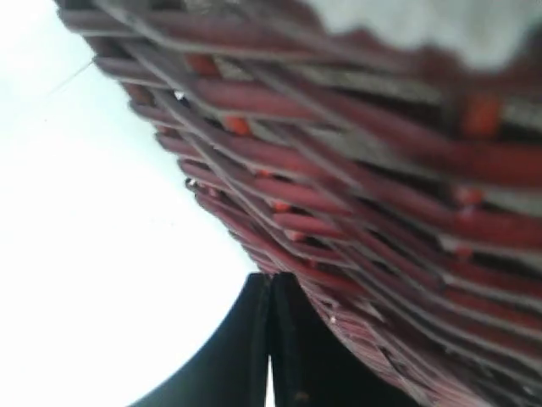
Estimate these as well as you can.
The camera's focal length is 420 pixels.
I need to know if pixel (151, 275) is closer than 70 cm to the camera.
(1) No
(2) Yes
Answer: (2)
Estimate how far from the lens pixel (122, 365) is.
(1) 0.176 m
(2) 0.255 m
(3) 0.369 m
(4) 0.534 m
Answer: (3)
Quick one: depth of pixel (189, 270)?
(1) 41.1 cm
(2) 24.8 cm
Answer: (1)
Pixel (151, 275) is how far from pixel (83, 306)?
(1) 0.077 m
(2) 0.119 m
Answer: (1)
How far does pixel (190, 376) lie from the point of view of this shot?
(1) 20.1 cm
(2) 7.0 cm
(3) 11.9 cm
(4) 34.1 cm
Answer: (2)
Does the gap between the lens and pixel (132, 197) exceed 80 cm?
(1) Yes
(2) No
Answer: (2)
